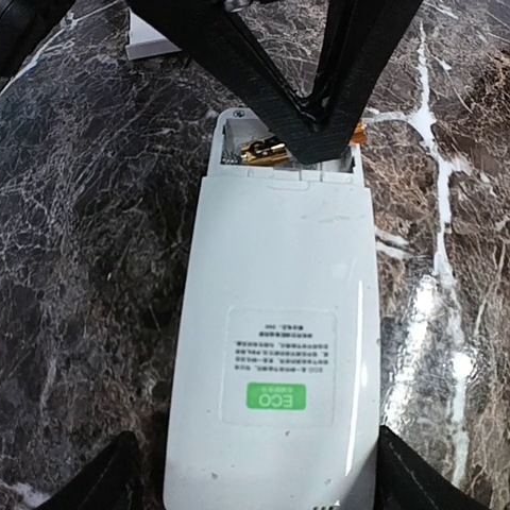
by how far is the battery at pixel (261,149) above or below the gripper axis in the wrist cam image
Up 7.1cm
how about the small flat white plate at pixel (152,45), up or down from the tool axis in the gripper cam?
Up
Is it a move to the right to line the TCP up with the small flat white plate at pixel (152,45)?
No
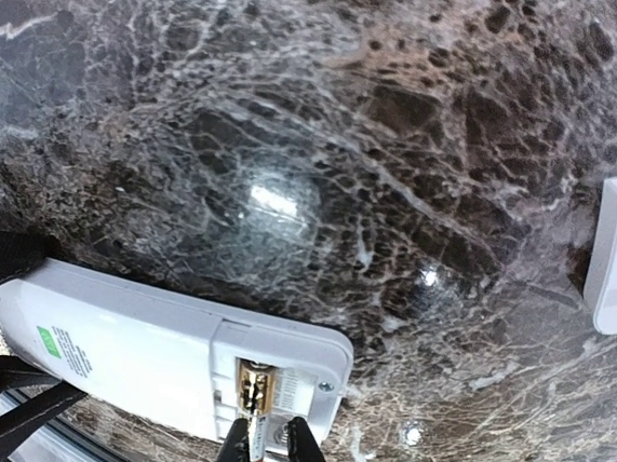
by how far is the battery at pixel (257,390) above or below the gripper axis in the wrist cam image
Up 1.2cm
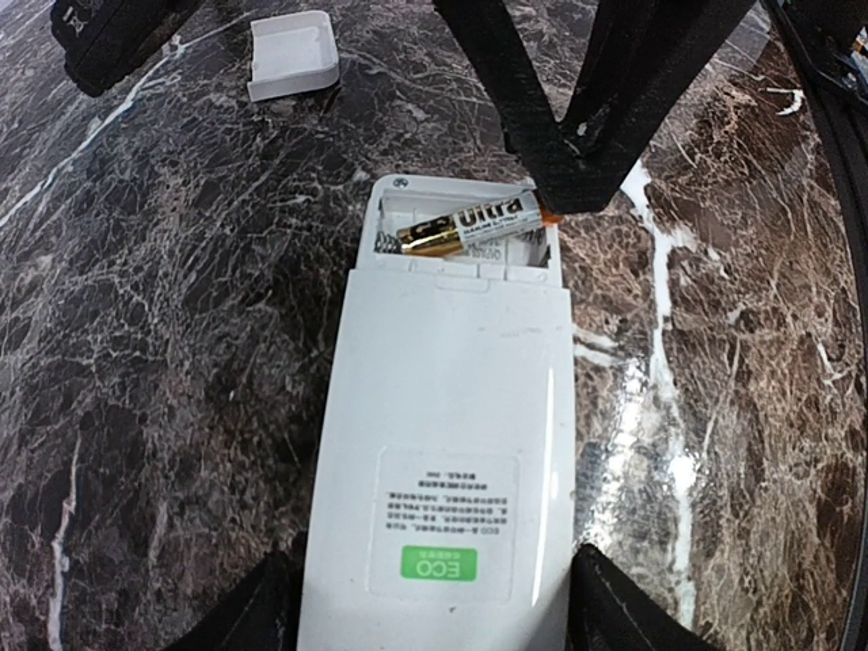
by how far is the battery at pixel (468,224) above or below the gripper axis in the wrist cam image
Up 6.3cm
